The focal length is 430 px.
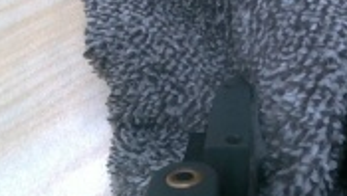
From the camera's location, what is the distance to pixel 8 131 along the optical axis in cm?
13.6

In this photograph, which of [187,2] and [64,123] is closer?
[187,2]

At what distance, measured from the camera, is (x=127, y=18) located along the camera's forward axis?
10.5 cm

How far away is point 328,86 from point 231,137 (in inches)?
0.78

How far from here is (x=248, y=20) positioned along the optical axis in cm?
8.8

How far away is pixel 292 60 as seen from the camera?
7.8 centimetres

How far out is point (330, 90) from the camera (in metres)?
0.073

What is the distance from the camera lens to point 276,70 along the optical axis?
3.15 inches

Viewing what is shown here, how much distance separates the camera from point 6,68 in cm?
14.1

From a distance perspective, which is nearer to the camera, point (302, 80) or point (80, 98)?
point (302, 80)

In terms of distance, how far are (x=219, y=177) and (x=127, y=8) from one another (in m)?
0.053

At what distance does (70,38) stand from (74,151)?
3.6 centimetres

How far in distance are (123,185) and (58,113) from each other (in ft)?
0.149

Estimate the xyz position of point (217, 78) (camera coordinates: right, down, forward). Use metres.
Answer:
(0.010, -0.005, 0.099)

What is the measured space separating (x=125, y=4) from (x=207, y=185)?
56 mm

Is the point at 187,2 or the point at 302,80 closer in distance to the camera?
the point at 302,80

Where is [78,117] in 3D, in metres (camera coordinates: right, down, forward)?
(-0.027, 0.006, 0.134)

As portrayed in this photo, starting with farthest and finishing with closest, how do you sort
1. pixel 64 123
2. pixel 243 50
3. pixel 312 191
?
pixel 64 123, pixel 243 50, pixel 312 191

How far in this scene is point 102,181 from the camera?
0.419ft

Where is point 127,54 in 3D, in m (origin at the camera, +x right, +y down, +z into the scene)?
(-0.010, -0.010, 0.103)

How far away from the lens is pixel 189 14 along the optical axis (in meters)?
0.103

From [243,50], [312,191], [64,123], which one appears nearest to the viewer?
[312,191]
